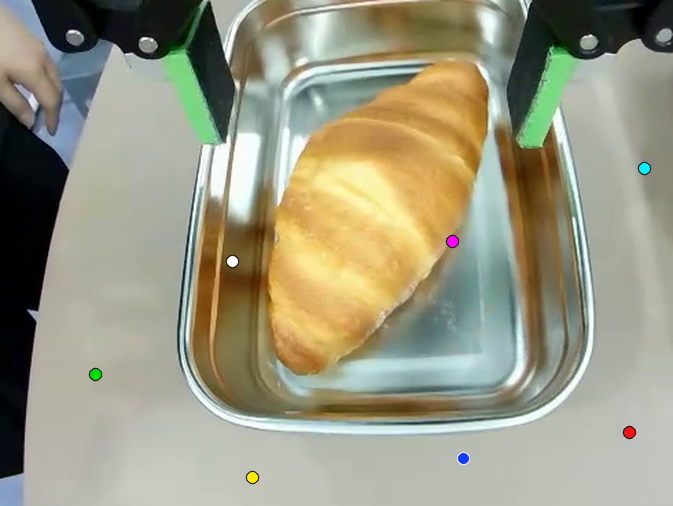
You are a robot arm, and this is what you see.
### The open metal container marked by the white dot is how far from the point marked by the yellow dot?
8.8 cm

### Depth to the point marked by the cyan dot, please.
19.8 cm

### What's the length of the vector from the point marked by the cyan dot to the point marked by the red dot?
12.0 cm

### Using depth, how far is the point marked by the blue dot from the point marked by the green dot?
17.1 cm

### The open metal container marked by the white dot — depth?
19.1 cm

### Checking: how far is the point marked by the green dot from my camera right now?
21.6 cm

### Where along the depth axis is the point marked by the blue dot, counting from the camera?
17.3 cm

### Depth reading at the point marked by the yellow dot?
18.6 cm

